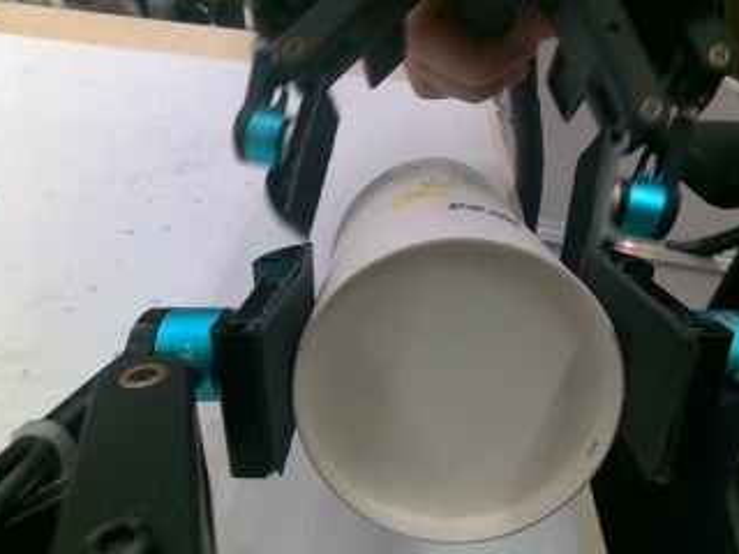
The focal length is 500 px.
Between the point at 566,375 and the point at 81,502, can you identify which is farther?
the point at 566,375

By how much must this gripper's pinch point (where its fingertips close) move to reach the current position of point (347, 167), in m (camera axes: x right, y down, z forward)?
(-0.032, -0.083, 0.237)

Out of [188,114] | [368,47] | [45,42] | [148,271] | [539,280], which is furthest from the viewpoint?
[45,42]

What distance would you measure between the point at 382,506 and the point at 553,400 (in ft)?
0.11

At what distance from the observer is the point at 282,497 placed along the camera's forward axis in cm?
19.3

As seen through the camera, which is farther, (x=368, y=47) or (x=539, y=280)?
(x=368, y=47)

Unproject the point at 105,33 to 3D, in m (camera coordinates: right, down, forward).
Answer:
(-0.240, -0.223, 0.471)

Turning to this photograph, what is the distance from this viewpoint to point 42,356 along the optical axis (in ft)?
0.75

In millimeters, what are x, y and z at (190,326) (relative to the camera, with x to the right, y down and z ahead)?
(-29, 8, 84)

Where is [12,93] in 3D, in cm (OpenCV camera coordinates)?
(-25.7, -13.3, 37.8)

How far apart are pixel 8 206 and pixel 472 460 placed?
311 millimetres

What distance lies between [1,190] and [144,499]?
32.3 cm

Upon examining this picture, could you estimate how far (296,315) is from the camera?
9.4 cm

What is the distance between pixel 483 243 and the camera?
7.6 centimetres

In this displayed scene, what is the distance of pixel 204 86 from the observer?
40.7 cm

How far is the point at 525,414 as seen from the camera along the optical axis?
0.273 feet

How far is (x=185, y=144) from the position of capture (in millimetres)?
348

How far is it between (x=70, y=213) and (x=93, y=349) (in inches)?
4.01

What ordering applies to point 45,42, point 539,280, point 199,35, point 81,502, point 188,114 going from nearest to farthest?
point 81,502, point 539,280, point 188,114, point 45,42, point 199,35

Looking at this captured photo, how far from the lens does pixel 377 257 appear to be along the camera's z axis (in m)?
0.08

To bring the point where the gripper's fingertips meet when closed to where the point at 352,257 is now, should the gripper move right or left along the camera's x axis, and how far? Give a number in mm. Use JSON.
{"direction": "left", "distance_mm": 20}

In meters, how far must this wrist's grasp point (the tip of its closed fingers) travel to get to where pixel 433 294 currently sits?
0.04

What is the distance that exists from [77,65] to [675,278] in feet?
4.05

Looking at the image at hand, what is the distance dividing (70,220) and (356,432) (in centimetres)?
26.9

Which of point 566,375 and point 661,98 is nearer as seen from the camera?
point 566,375

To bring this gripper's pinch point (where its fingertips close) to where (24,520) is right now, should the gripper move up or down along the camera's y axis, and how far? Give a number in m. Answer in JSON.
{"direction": "down", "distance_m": 0.021}

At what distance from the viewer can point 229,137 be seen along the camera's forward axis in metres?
0.36
